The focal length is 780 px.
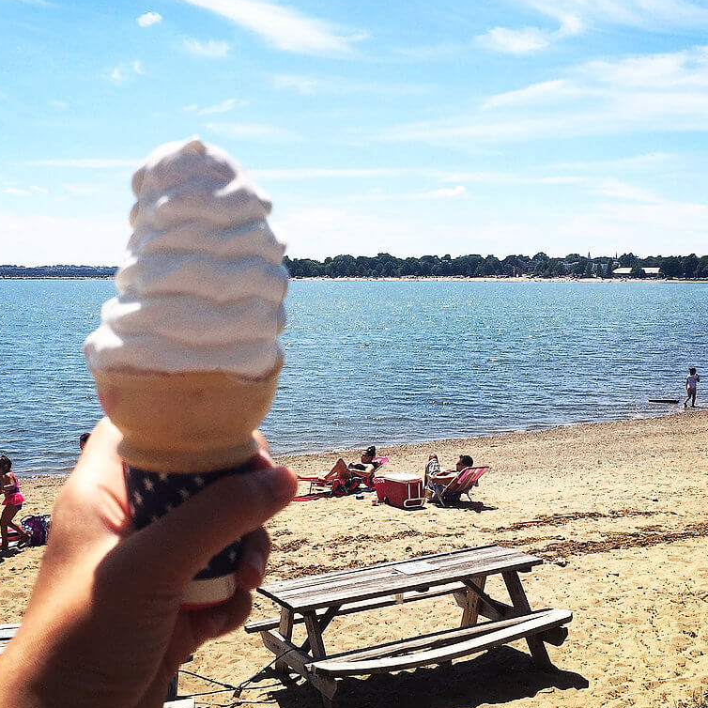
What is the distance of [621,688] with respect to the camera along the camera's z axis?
7.48 metres

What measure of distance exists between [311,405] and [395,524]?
2503cm

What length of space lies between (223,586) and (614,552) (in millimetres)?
11476

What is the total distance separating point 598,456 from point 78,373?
4143 centimetres

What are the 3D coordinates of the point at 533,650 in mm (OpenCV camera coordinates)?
(1881, 3095, 8248)

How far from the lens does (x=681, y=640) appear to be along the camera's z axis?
8.32 meters

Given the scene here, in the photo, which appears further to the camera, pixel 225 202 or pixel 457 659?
pixel 457 659

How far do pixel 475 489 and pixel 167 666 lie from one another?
683 inches

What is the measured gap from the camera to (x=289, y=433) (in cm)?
3129

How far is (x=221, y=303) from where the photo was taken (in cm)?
129

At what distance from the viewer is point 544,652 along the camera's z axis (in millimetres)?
8278

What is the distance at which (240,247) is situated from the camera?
132 centimetres

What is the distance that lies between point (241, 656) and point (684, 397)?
113 ft

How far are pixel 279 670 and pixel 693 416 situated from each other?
27617mm

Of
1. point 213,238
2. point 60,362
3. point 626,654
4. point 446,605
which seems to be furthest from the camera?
point 60,362

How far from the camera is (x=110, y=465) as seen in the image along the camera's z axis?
1.35m

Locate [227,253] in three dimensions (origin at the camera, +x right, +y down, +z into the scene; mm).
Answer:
(-212, -170, 1311)

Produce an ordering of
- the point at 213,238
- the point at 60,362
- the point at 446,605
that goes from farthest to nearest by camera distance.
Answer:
the point at 60,362 > the point at 446,605 > the point at 213,238

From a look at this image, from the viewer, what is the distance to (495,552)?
905cm

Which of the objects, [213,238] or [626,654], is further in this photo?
[626,654]

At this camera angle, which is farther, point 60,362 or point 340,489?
point 60,362

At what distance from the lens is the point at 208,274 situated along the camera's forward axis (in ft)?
4.18

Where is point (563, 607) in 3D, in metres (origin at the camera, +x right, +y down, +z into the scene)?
(2.57, 3.11, 9.65)
